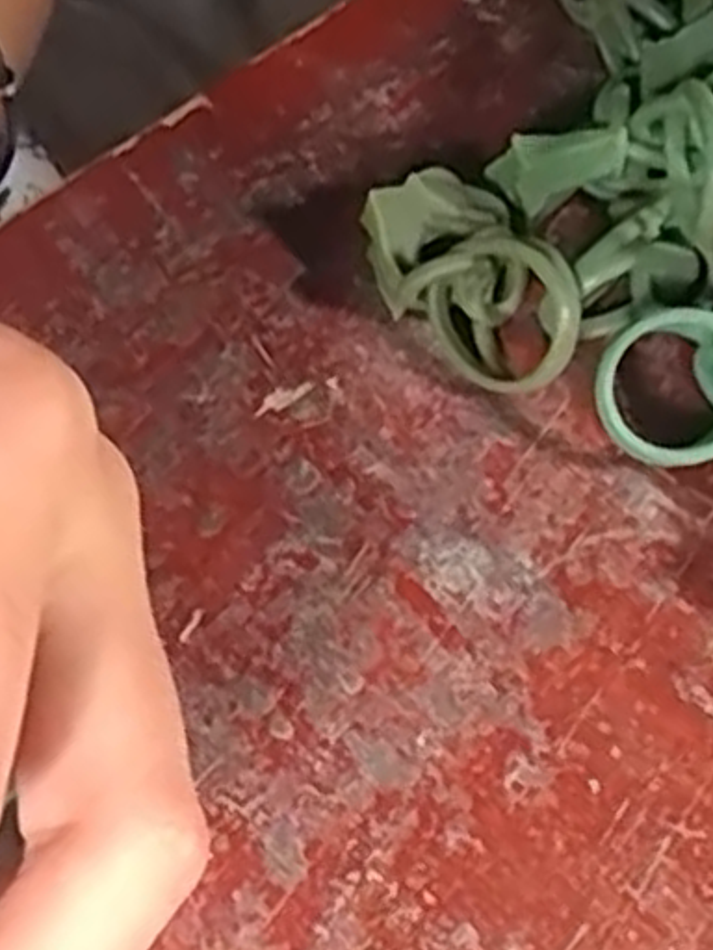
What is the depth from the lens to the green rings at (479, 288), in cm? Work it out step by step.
Edges: (371, 189), (567, 365)
Physical size parallel to the image plane: about 4.3 cm
Size in pixels = sqrt((567 - 371)^2 + (365 - 189)^2) = 263 px
Focal length: about 1210 px
Depth = focal length * physical size / size in pixels = 1210 * 4.3 / 263 = 19.8 cm
